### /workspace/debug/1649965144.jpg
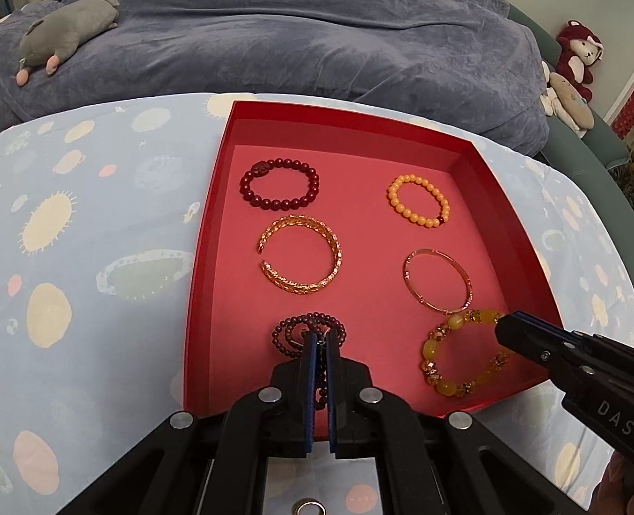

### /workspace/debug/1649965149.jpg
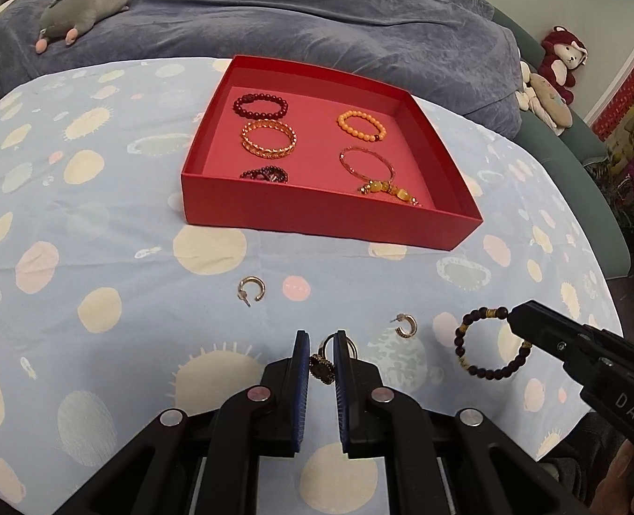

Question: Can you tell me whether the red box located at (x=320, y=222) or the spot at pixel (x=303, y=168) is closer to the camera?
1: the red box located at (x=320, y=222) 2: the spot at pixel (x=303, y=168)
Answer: 1

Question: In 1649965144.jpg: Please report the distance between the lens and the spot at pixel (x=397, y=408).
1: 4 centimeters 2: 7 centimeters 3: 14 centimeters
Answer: 2

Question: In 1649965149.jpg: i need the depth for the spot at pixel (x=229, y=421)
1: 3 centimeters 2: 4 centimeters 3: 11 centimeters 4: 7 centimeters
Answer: 4

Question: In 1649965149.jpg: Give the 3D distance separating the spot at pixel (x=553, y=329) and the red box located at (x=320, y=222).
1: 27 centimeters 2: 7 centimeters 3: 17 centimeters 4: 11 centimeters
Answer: 3

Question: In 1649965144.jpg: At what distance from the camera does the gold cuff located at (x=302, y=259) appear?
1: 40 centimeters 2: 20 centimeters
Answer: 2

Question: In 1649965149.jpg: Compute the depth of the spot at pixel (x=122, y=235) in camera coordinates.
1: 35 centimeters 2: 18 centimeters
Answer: 2

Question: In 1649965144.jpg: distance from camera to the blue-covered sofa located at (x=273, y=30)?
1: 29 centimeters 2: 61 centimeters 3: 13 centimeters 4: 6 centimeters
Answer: 2

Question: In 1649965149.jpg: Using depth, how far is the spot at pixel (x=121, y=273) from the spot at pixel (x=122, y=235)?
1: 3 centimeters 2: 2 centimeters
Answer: 1

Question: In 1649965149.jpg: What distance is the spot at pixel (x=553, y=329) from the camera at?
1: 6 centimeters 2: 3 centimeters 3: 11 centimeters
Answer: 3

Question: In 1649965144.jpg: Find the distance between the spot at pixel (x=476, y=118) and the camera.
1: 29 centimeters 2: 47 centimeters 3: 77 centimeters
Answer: 3

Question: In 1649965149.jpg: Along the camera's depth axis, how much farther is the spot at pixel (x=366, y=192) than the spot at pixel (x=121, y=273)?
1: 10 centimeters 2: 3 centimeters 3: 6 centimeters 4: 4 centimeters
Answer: 1

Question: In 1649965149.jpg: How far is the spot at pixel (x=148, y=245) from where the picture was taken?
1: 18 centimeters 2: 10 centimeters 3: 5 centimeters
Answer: 1

